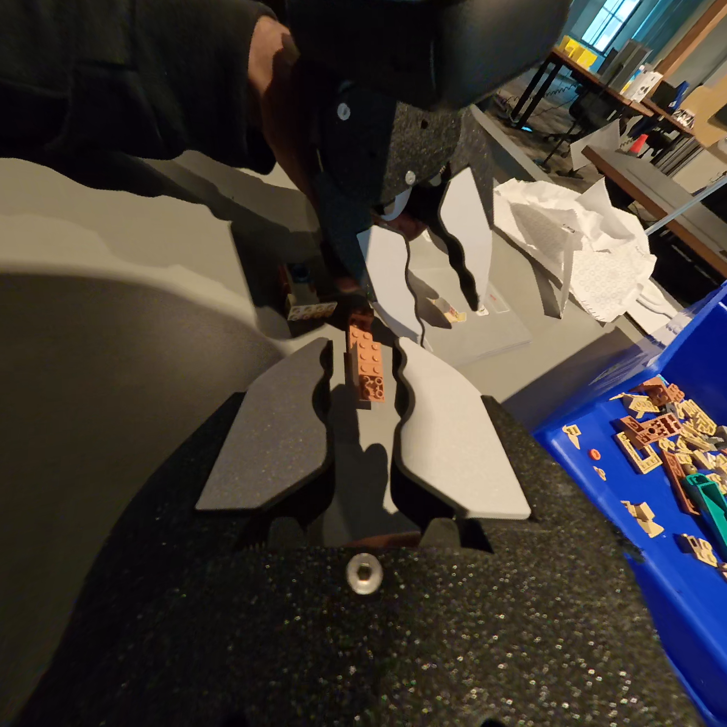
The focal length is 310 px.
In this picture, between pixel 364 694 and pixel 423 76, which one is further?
pixel 423 76

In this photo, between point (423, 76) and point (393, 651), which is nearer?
point (393, 651)

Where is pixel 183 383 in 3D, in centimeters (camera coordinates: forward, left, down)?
(16.0, 9.4, 1.0)

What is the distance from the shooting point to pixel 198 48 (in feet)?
0.513

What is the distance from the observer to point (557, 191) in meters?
0.431

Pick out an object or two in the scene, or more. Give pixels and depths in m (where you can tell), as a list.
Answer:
- grey table (118, 354): 0.156 m
- blue bin (590, 452)

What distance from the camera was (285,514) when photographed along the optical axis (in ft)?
0.217

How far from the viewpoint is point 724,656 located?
127 mm

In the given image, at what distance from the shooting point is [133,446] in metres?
0.138

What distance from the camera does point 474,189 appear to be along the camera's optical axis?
0.174 metres

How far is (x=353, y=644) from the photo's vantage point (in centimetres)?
4.2

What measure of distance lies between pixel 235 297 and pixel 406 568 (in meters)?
0.190

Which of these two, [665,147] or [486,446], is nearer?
[486,446]

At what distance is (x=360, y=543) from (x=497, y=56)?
17.8 centimetres

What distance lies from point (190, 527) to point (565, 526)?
74mm

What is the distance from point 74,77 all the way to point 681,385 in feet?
1.764

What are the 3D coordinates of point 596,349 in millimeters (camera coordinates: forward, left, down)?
(320, -244, -15)

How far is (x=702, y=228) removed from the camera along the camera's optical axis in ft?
4.262
